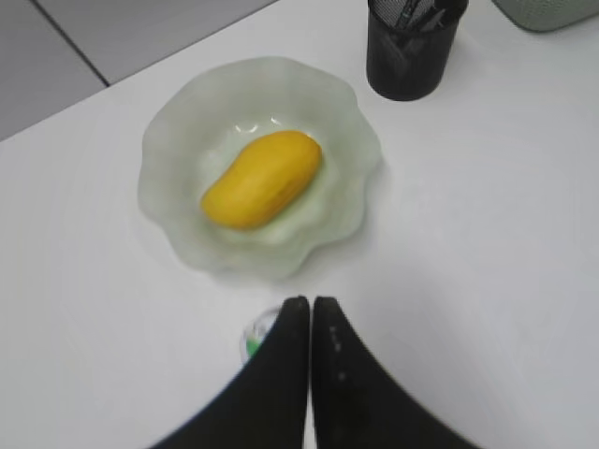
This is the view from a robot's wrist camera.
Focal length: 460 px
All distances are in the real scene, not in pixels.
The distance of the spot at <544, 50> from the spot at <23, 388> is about 23.0 inches.
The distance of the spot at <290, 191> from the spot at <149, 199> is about 4.9 inches.
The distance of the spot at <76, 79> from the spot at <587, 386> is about 21.5 inches.
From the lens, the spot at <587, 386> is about 14.2 inches away.
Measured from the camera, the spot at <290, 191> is 16.1 inches away.
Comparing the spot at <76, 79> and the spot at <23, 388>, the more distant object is the spot at <76, 79>.
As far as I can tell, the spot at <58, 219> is 18.2 inches from the camera.
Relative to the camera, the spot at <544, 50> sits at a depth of 18.3 inches.
